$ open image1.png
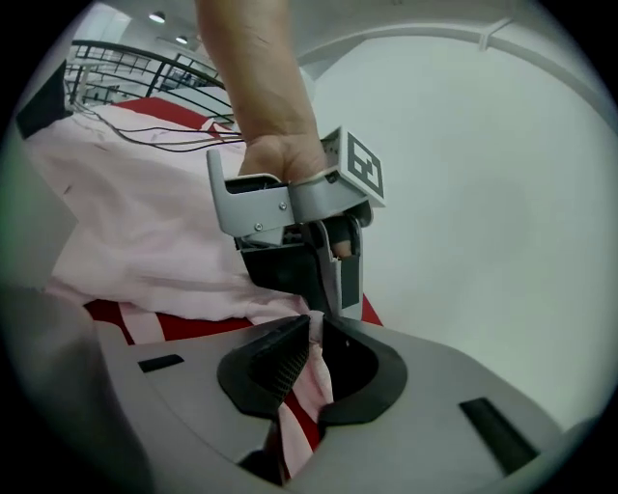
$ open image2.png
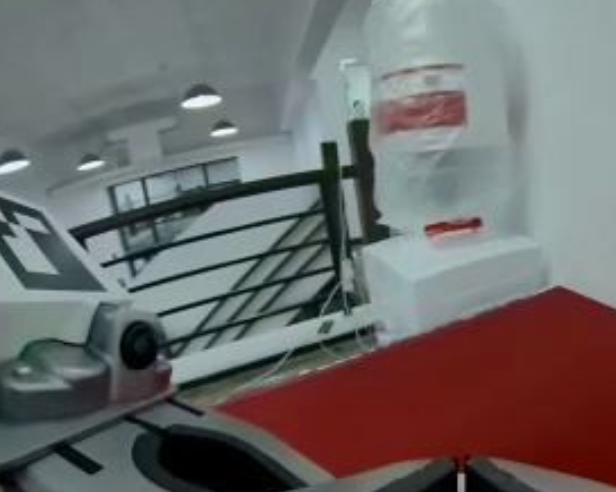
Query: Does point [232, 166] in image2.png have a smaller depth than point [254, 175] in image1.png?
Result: No
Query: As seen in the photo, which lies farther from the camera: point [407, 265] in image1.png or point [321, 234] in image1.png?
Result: Point [407, 265] in image1.png
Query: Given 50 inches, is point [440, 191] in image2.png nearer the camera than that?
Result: Yes
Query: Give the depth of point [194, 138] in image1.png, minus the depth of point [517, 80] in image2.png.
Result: -10.6 inches
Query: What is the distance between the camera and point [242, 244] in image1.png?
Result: 4.8 inches
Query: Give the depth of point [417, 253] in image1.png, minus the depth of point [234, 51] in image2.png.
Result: -155.4 inches
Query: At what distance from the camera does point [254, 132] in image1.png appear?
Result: 4.4 inches
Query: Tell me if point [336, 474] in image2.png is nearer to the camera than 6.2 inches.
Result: No
